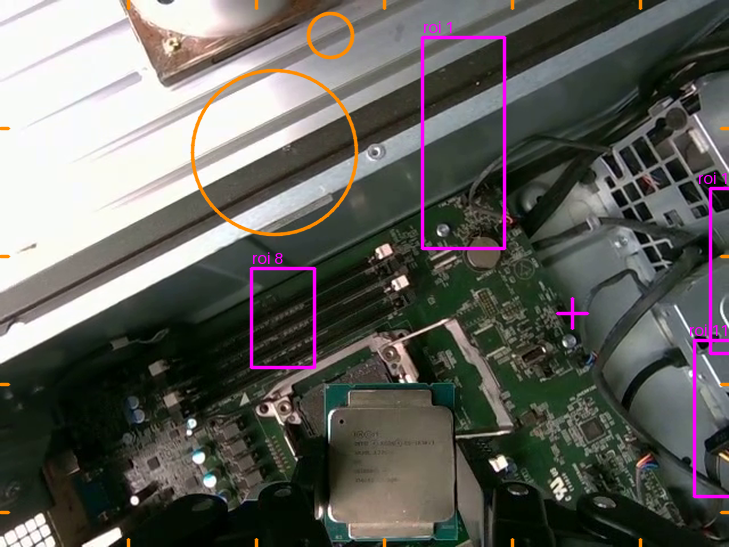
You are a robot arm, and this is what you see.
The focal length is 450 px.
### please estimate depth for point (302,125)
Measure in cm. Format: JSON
{"estimate_cm": 29.8}

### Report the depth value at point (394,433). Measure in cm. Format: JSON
{"estimate_cm": 15.0}

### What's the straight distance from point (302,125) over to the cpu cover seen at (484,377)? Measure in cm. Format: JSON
{"estimate_cm": 19.8}

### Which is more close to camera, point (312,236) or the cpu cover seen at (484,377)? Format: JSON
{"estimate": "point (312,236)"}

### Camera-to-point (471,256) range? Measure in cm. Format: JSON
{"estimate_cm": 27.2}

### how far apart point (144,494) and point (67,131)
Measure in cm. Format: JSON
{"estimate_cm": 24.1}

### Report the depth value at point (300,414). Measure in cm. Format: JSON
{"estimate_cm": 26.7}

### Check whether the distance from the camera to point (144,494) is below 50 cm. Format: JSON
{"estimate": true}

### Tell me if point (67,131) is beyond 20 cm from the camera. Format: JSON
{"estimate": true}

